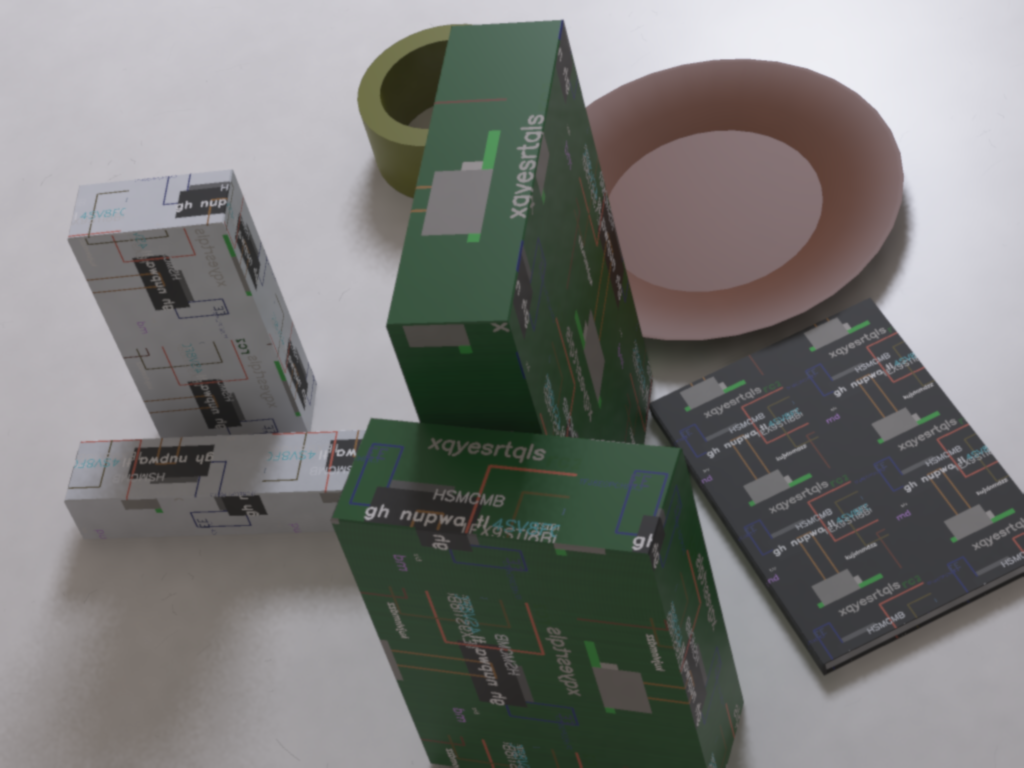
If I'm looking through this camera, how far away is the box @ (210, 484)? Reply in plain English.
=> It's roughly 4.8 ft from the lens.
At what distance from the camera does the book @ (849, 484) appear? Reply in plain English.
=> Estimated at 4.6 ft.
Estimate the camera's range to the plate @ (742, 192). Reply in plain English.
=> Looks like 5.1 ft.
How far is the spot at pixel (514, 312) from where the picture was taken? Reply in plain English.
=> The depth is 3.9 ft.
